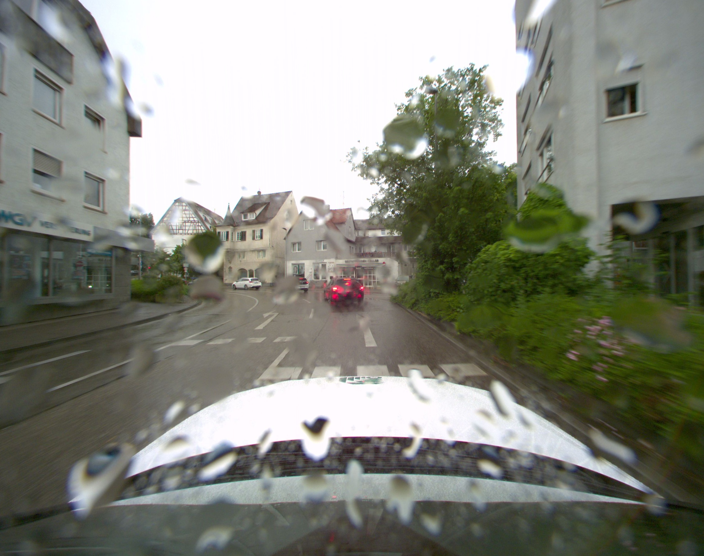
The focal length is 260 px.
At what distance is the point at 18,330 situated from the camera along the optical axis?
7983mm

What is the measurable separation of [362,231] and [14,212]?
125 feet

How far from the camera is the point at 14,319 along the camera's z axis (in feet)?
28.0

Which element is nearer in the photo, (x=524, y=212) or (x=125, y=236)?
(x=524, y=212)

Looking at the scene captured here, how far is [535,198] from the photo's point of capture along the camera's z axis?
7035mm

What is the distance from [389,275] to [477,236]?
23740mm

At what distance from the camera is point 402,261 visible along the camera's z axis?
138 ft

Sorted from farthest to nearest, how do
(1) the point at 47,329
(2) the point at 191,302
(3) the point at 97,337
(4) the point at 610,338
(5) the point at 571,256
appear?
(2) the point at 191,302 > (1) the point at 47,329 > (3) the point at 97,337 > (5) the point at 571,256 > (4) the point at 610,338

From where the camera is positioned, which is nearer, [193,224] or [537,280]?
[537,280]

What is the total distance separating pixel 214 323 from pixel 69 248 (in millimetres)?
7020

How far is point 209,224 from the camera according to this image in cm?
6318

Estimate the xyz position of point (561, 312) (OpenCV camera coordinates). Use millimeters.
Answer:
(2732, 473, 3514)

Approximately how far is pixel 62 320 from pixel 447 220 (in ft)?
46.9

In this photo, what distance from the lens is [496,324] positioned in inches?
179

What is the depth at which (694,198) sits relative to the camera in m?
5.60

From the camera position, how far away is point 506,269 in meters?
5.00

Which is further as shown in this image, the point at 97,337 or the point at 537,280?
the point at 97,337

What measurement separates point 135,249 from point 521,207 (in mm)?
16651

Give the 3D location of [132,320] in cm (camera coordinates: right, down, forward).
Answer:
(-864, 166, 1016)

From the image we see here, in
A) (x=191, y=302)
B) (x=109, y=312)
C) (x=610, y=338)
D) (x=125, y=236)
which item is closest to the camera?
(x=610, y=338)

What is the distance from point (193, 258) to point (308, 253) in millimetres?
38224

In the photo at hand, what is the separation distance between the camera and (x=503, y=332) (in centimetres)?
419

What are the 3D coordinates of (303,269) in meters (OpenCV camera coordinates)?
(-7.36, -0.92, 36.13)
